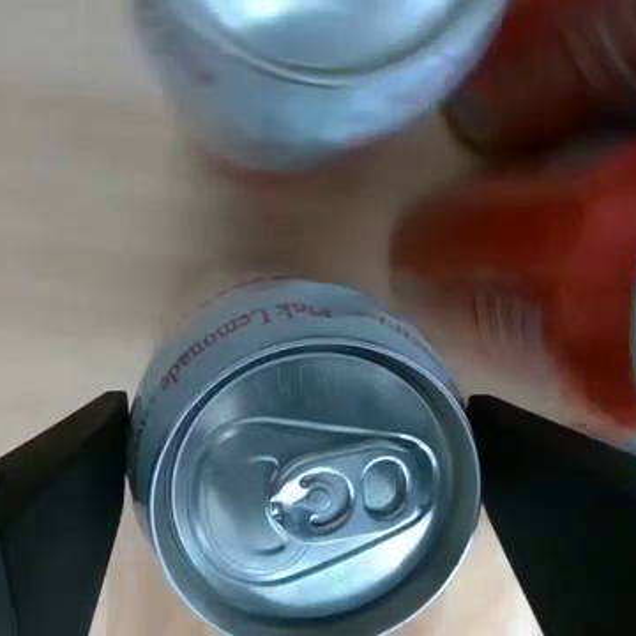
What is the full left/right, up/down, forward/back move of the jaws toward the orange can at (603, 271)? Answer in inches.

1.9 to the right, 1.1 up, 0.0 back

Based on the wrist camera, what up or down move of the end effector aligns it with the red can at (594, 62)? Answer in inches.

2.5 up

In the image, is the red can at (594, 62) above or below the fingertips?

above

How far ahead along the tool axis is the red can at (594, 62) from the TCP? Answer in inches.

1.7

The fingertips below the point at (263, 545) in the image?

no

